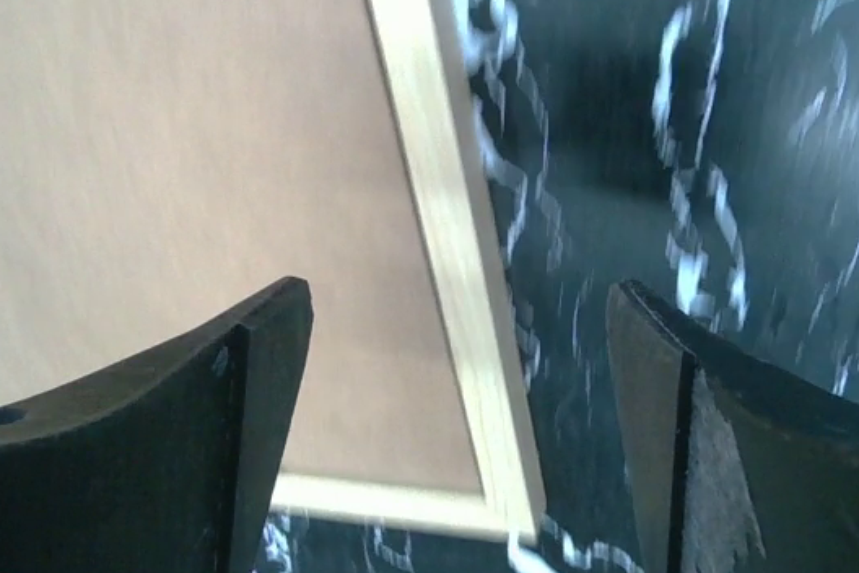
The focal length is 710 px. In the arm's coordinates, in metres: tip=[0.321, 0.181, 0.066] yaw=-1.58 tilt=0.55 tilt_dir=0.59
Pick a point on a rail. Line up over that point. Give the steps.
Rail: at (427, 139)
Going straight down, the gripper lands at: (522, 197)
Error right in the picture ≈ -0.024 m
Error up in the picture ≈ 0.017 m
Picture right, in the arm's axes = (cos(yaw), sin(yaw)) = (cos(-1.58), sin(-1.58)) = (-0.009, -1.000)
Picture up, in the arm's axes = (-sin(yaw), cos(yaw)) = (1.000, -0.009)
Move = error right · picture right + error up · picture up = -0.024 · (-0.009, -1.000) + 0.017 · (1.000, -0.009) = (0.017, 0.024) m
Goal = tip + move = (0.321, 0.181) + (0.017, 0.024) = (0.338, 0.205) m
Distance to move = √(0.017² + 0.024²) = 0.029 m
Lined up before the move (within 0.02 m)? 0.029 ≥ 0.02, so no
